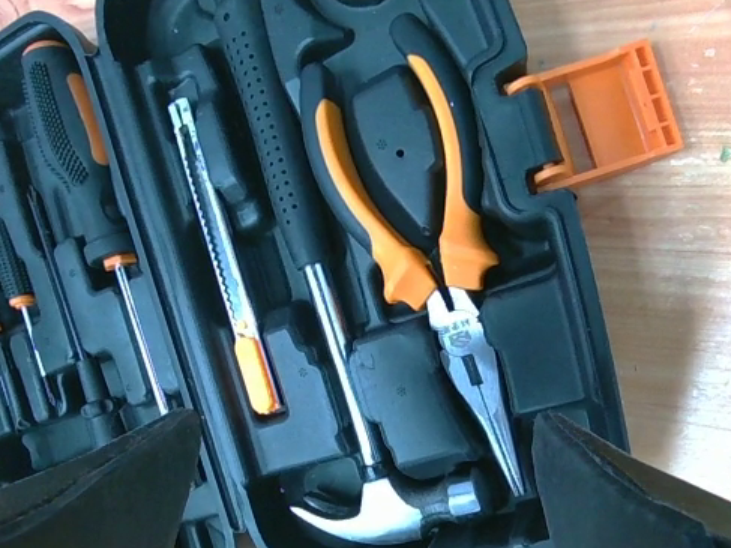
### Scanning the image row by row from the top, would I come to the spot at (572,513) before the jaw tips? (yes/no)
no

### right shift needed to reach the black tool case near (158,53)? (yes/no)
no

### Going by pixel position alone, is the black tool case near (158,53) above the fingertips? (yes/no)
yes

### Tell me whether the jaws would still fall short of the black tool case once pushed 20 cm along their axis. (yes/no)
no

